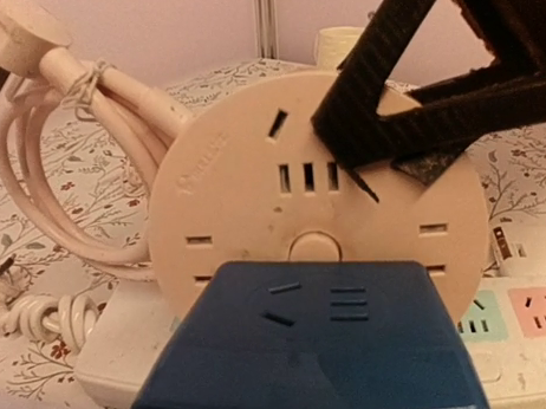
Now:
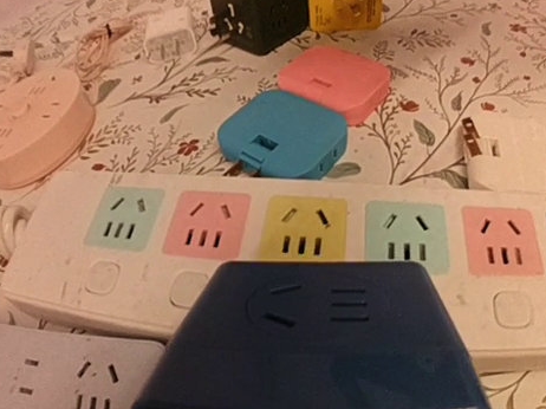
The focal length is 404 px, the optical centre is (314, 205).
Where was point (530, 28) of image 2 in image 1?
[528, 152]
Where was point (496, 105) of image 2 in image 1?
[513, 219]
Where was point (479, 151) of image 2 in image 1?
[509, 254]
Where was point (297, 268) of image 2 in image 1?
on the gripper
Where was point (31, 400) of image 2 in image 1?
out of view
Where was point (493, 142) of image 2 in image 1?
[518, 246]
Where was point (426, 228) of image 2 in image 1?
[483, 308]
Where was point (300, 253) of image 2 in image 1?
hidden
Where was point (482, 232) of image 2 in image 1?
[527, 306]
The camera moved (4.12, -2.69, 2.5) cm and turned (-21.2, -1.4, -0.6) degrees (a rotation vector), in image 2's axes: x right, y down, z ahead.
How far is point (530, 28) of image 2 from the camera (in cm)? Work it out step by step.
In image 1: (528, 152)
Lens distortion: too large to triangulate
Estimated depth ~ 32.2 cm
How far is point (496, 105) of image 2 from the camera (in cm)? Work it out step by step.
In image 1: (513, 219)
Lens distortion: too large to triangulate
Estimated depth ~ 25.2 cm
